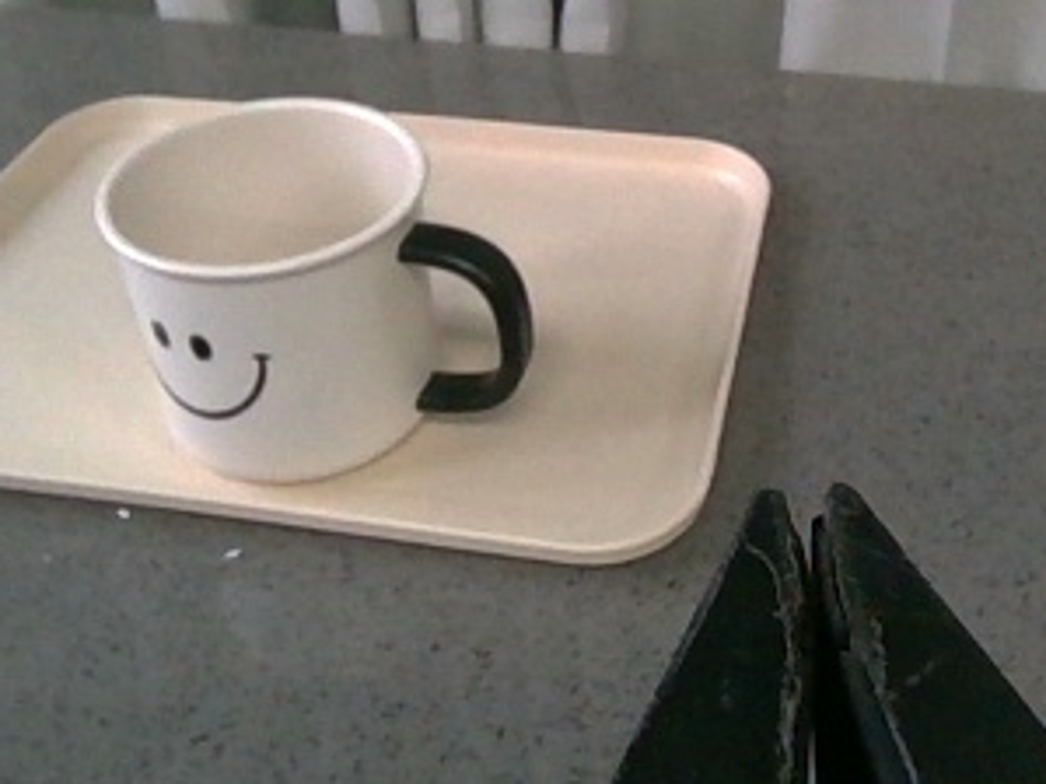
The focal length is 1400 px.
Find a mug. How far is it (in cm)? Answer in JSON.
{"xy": [278, 341], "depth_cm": 38.5}
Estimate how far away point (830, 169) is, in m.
0.587
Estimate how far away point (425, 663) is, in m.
0.374
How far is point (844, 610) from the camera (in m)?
0.083
